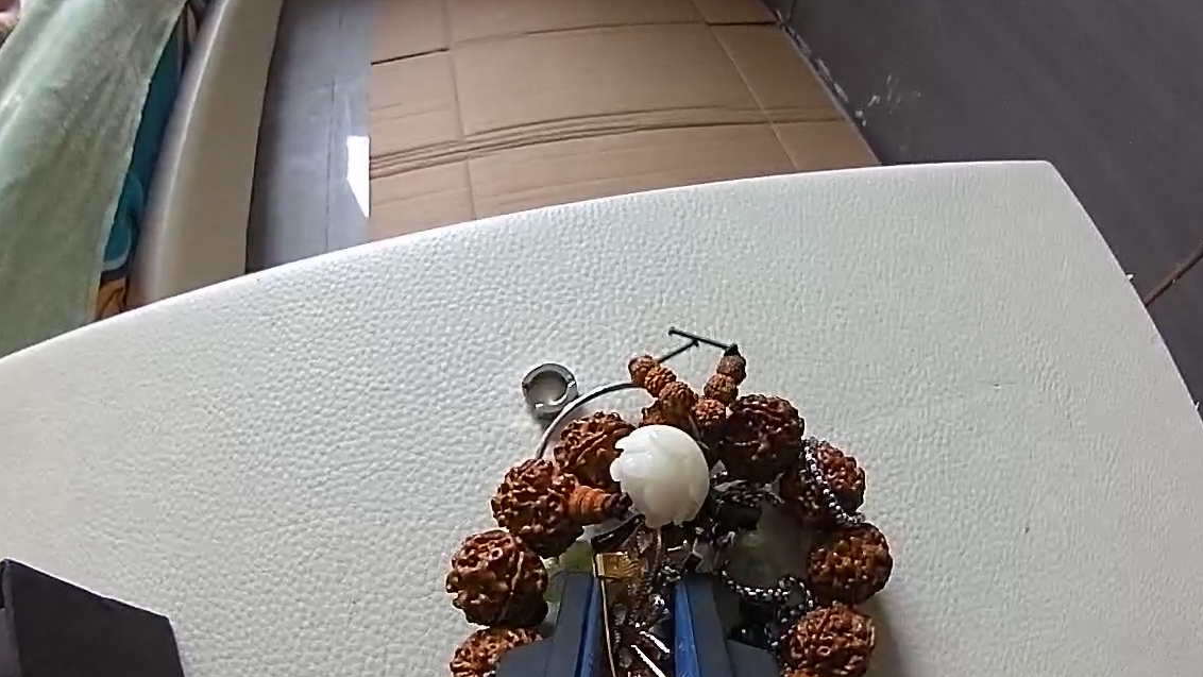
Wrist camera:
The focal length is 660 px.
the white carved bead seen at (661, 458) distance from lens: 12 centimeters
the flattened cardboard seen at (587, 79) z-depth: 84 centimeters
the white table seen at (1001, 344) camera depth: 17 centimeters
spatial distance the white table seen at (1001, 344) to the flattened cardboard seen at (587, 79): 83 centimeters
